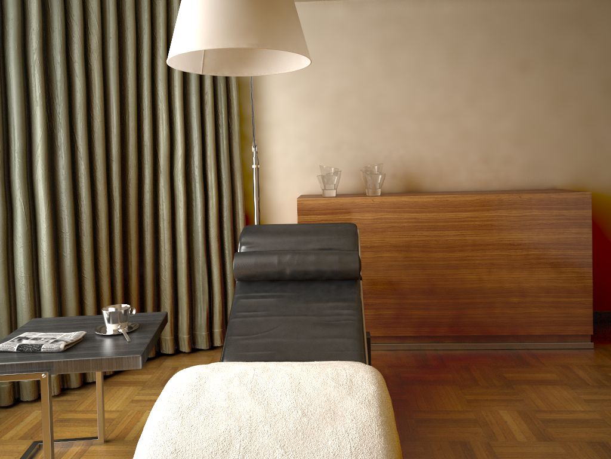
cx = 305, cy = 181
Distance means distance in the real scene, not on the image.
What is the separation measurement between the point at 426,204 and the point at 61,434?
6.94 feet

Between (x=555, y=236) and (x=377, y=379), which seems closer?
(x=377, y=379)

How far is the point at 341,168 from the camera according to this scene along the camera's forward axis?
3493mm

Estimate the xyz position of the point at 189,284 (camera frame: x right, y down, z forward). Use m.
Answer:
(-0.69, 0.61, 3.15)

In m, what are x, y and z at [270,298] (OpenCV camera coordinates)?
(-0.15, 0.51, 2.31)

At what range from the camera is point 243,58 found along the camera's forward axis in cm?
187

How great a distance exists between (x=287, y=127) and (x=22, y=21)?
1.62m

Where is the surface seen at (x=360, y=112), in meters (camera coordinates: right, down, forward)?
(0.36, -0.46, 3.47)

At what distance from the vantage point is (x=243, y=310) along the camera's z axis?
226 centimetres

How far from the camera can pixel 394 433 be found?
1.26 metres

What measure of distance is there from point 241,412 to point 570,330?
7.88 feet

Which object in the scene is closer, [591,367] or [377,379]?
[377,379]

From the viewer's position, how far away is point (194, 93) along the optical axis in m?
3.10

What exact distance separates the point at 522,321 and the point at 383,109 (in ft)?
5.03

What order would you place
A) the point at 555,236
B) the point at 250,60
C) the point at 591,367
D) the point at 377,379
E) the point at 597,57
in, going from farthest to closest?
the point at 597,57 > the point at 555,236 > the point at 591,367 > the point at 250,60 > the point at 377,379

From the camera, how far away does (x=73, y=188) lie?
269cm

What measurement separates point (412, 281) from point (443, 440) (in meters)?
1.09

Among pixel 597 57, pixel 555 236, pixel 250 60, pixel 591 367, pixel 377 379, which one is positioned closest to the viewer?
pixel 377 379

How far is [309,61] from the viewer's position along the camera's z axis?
1690mm

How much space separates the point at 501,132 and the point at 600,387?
160 centimetres

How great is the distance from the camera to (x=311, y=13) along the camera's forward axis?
11.4 ft

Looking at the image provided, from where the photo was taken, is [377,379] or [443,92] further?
[443,92]

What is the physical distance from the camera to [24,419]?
233 cm
